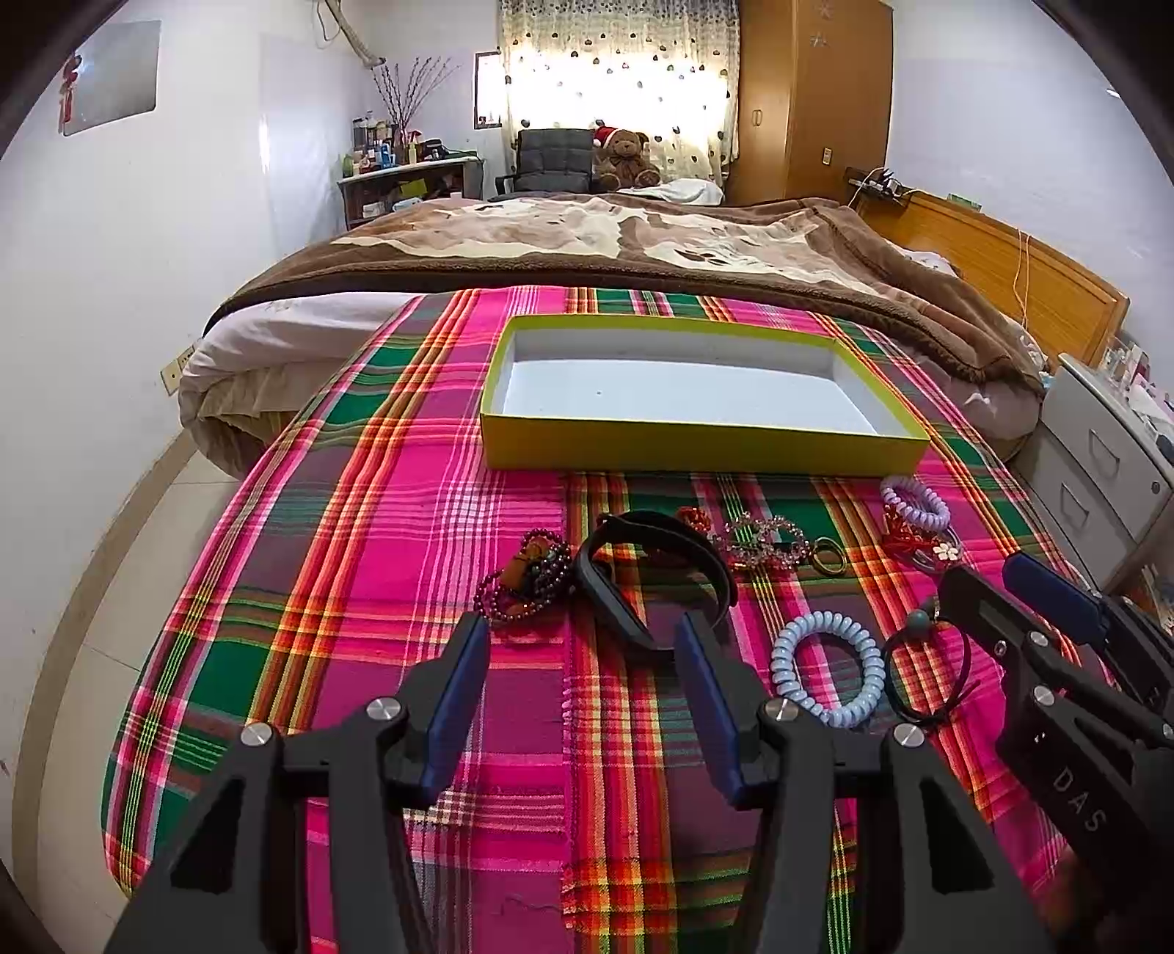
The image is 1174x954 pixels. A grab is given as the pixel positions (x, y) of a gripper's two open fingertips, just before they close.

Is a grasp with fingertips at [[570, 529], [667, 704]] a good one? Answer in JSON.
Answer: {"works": true}

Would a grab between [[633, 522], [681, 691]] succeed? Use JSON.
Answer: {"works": true}

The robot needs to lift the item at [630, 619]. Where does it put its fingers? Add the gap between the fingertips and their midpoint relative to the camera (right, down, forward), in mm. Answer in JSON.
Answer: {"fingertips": [[576, 528], [697, 685]], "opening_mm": 88, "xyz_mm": [20, 37, 175]}

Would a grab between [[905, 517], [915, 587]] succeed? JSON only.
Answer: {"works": false, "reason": "finger_hits_object"}

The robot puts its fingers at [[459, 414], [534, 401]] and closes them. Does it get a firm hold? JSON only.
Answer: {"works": true}

